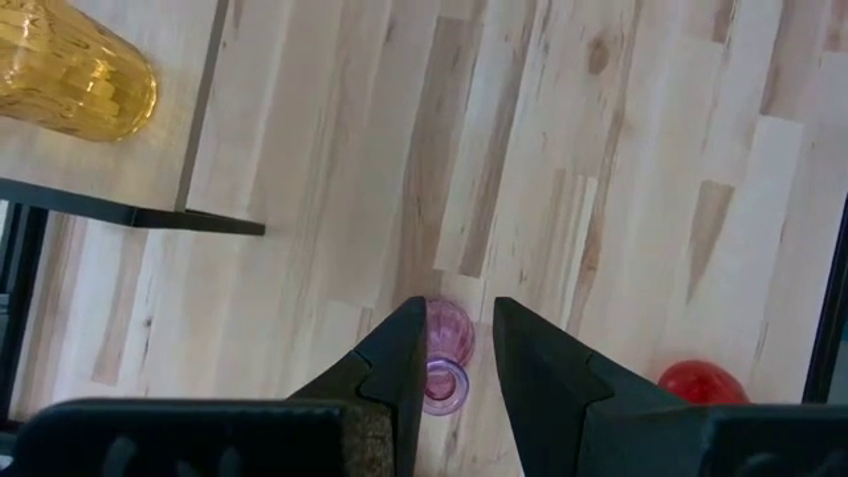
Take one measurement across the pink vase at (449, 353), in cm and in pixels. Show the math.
Physical size ≈ 10.3 cm
Opposite edges: (447, 414), (451, 303)
Apparent size = √((451 − 447)² + (414 − 303)²) = 111 px
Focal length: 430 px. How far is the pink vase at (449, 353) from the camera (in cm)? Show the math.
Depth = focal length × physical size / apparent size = 430 × 10.3 / 111 = 39.9 cm
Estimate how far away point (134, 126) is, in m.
0.24
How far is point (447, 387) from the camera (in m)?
0.40
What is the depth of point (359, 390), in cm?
6.2
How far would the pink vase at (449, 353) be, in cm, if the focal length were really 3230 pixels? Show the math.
Depth = focal length × physical size / apparent size = 3230 × 10.3 / 111 = 299.7 cm
